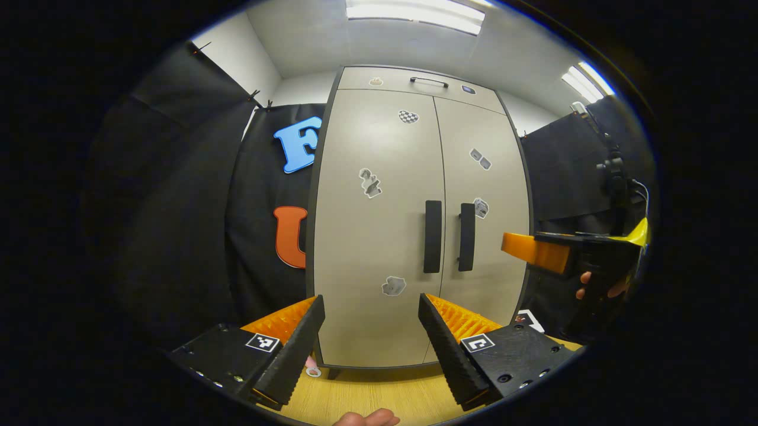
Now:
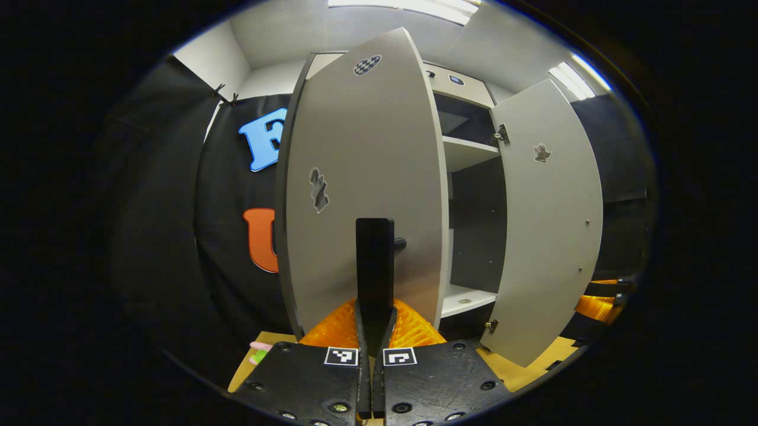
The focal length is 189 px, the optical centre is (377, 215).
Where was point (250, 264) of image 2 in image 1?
[276, 259]
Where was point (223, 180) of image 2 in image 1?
[257, 179]
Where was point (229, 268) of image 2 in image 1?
[254, 259]
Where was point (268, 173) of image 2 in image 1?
[301, 174]
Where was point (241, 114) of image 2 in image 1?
[276, 120]
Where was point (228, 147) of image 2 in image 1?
[263, 149]
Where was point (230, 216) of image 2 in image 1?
[260, 213]
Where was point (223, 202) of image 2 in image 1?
[256, 199]
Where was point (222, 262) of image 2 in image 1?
[248, 253]
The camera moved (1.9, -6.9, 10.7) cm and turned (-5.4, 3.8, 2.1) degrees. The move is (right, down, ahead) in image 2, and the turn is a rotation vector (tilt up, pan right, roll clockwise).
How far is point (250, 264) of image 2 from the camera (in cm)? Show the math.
Same point in image 1: (276, 259)
Lens distortion: too large to triangulate
Depth ≈ 59.5 cm
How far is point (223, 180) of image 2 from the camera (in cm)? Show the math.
Same point in image 1: (257, 179)
Lens distortion: too large to triangulate
Depth ≈ 56.6 cm
